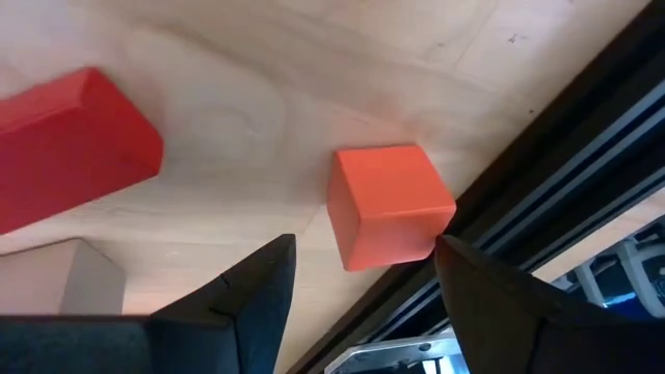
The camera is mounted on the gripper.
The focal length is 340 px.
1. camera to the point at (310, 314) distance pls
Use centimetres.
21.5 centimetres
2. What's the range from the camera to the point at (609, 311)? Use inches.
2.3 inches
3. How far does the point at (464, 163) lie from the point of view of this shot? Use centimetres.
13.6 centimetres
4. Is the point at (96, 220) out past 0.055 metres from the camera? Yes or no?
yes
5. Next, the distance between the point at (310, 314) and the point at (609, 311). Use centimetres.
17.8 centimetres
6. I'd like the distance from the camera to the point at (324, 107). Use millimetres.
99 millimetres
